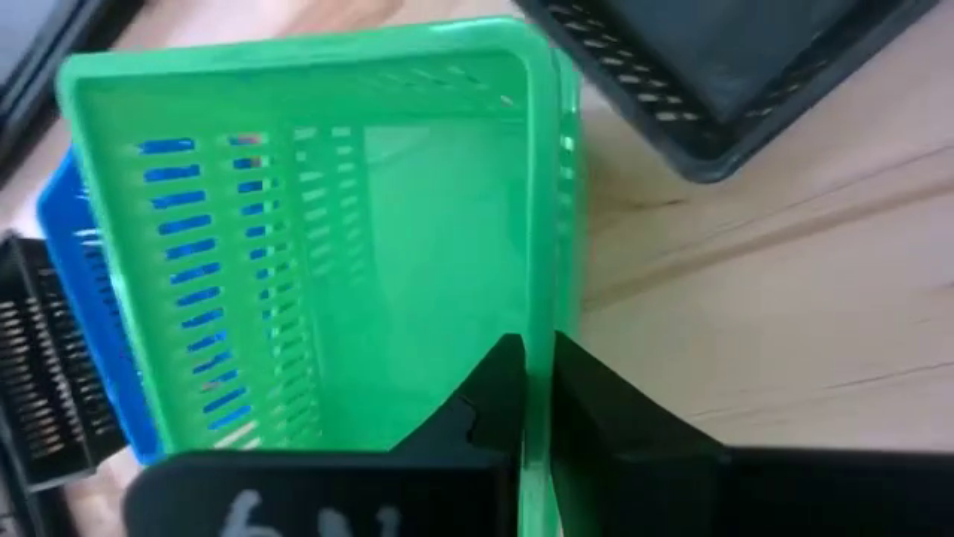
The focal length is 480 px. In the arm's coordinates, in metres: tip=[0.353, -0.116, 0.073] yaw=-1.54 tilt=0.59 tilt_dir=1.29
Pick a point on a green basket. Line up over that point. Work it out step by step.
Green basket: at (333, 173)
Where the gripper would land: (630, 287)
Gap right in the image ≈ -0.096 m
Gap up in the image ≈ 0.040 m
Image right, in the arm's axes = (cos(yaw), sin(yaw)) = (cos(-1.54), sin(-1.54)) = (0.031, -1.000)
Image up, in the arm's axes = (-sin(yaw), cos(yaw)) = (1.000, 0.031)
Move = gap right · image right + gap up · image up = -0.096 · (0.031, -1.000) + 0.040 · (1.000, 0.031) = (0.037, 0.097) m
New position = tip + move = (0.353, -0.116) + (0.037, 0.097) = (0.390, -0.019) m
Distance to move = √(0.037² + 0.097²) = 0.104 m
Lined up before the move (within 0.02 m)? 0.104 ≥ 0.02, so no
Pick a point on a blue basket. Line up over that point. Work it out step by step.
Blue basket: at (67, 224)
Where the gripper would land: (630, 287)
Gap right in the image ≈ -0.252 m
Gap up in the image ≈ 0.016 m
Image right, in the arm's axes = (cos(yaw), sin(yaw)) = (cos(-1.54), sin(-1.54)) = (0.031, -1.000)
Image up, in the arm's axes = (-sin(yaw), cos(yaw)) = (1.000, 0.031)
Move = gap right · image right + gap up · image up = -0.252 · (0.031, -1.000) + 0.016 · (1.000, 0.031) = (0.008, 0.252) m
New position = tip + move = (0.353, -0.116) + (0.008, 0.252) = (0.361, 0.136) m
Distance to move = √(0.008² + 0.252²) = 0.252 m
Lined up before the move (within 0.02 m)? 0.252 ≥ 0.02, so no
